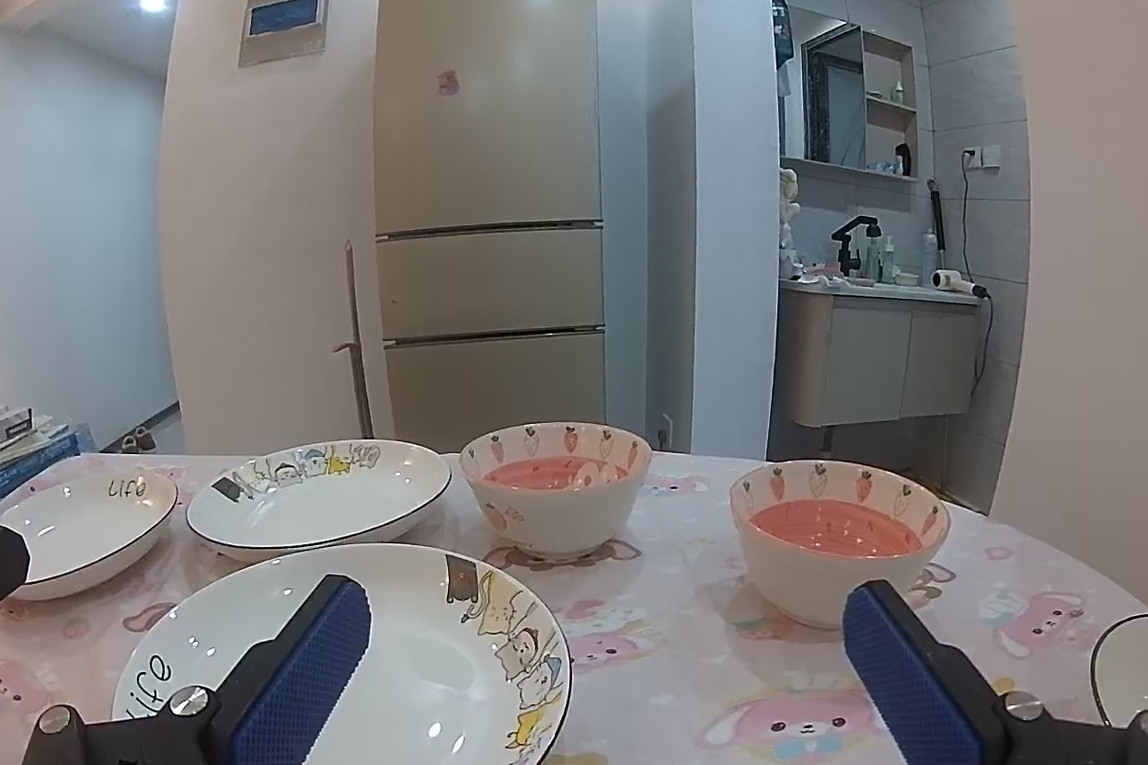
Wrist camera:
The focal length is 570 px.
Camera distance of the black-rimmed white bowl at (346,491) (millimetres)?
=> roughly 433 mm
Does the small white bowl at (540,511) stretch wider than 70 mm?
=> yep
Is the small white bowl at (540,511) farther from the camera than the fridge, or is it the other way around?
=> the fridge
